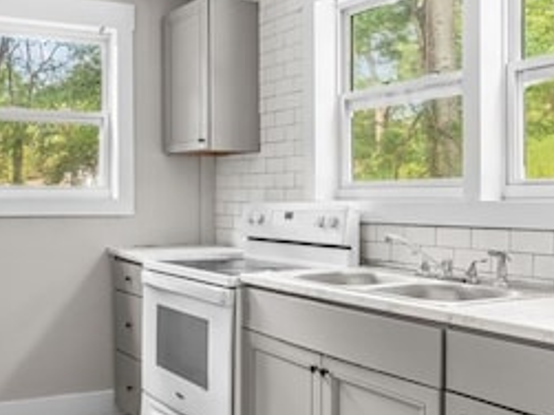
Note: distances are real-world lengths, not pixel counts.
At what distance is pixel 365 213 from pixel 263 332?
0.82 meters

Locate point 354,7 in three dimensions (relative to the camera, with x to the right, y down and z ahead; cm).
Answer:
(35, -95, 348)

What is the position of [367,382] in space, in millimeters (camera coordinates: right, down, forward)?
(259, 524, 2200)

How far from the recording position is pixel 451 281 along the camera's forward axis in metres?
2.70

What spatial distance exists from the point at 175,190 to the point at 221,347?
5.25 ft

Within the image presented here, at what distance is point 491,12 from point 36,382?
111 inches

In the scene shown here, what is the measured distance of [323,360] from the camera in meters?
2.37

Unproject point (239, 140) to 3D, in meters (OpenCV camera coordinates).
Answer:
(-0.21, -0.36, 3.87)

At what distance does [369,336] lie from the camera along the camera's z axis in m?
2.18

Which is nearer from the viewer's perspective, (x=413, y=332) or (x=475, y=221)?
(x=413, y=332)

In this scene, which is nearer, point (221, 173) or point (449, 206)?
point (449, 206)

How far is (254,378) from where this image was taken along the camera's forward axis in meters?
2.71

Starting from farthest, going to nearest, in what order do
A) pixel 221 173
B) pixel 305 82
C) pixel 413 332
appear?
pixel 221 173
pixel 305 82
pixel 413 332

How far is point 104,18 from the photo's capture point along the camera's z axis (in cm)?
390

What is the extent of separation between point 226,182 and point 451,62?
1603mm

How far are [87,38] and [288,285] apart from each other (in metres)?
2.20

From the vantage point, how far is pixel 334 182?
353cm

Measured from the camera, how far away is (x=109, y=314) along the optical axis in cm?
395

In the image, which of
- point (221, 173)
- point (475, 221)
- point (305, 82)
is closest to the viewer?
point (475, 221)

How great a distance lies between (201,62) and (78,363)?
1783 mm

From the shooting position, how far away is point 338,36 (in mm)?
3551

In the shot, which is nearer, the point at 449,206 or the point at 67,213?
the point at 449,206

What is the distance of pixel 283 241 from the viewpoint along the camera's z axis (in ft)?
11.6
